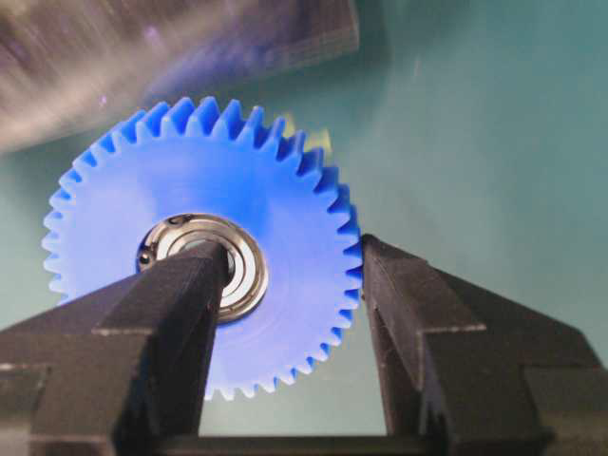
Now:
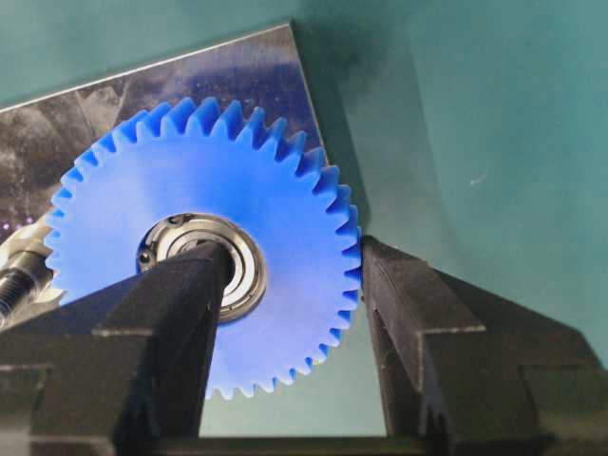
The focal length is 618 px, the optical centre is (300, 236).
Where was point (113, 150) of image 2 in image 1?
moved
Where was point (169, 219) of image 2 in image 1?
moved
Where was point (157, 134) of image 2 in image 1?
moved
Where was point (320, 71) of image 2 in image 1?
out of view
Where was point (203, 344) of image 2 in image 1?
on the gripper
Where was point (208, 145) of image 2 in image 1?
moved
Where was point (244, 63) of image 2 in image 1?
out of view
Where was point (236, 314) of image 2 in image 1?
moved
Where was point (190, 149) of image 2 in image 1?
moved
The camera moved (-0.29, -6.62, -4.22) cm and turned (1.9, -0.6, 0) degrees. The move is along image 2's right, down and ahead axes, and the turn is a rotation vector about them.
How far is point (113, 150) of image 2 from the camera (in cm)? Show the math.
In image 1: it moved, so can't triangulate
Estimated depth ≈ 14.7 cm
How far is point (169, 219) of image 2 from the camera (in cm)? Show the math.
In image 1: it moved, so can't triangulate
Estimated depth ≈ 15.6 cm
